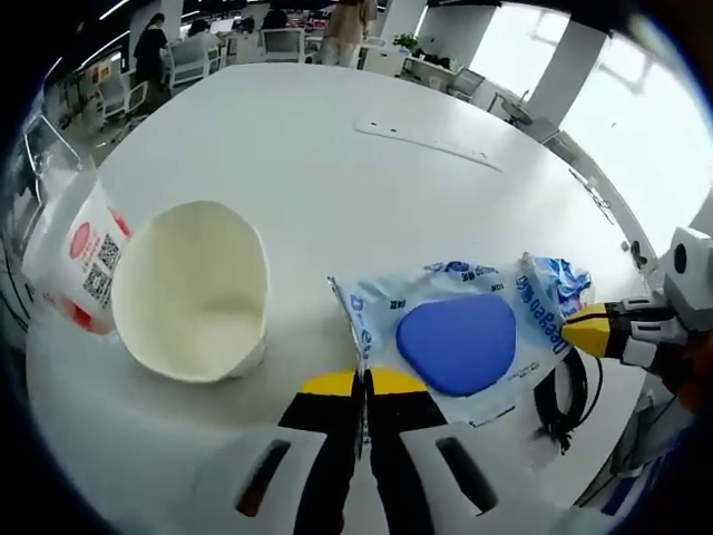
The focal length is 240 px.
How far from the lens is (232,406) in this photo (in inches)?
4.09

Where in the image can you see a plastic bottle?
[72, 251]

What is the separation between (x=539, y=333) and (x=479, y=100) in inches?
126.39

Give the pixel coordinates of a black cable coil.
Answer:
[562,390]

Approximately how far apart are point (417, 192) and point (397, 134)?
0.480 ft

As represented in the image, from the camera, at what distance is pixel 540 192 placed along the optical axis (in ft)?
1.285

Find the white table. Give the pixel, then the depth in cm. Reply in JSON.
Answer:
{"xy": [301, 156], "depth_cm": 23.9}

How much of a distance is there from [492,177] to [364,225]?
28.0 cm

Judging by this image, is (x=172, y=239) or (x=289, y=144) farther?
(x=289, y=144)

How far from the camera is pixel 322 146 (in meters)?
0.258

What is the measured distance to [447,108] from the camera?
543 millimetres

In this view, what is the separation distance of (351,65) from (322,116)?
2.475 metres

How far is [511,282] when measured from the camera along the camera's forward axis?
0.189m

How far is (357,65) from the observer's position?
6.549 ft

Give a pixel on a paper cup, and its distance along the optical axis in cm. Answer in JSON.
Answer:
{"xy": [189, 290], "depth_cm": 10.4}

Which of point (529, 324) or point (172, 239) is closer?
point (172, 239)

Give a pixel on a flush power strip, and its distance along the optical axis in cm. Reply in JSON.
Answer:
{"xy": [429, 140], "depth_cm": 34.2}

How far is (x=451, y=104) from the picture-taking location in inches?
24.12

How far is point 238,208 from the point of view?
0.591 ft

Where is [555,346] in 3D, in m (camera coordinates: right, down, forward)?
(0.173, 0.072, 0.151)

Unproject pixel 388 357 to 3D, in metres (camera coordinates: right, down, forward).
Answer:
(0.015, 0.056, 0.137)

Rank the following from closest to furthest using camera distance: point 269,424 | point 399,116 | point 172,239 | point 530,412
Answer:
1. point 172,239
2. point 269,424
3. point 530,412
4. point 399,116
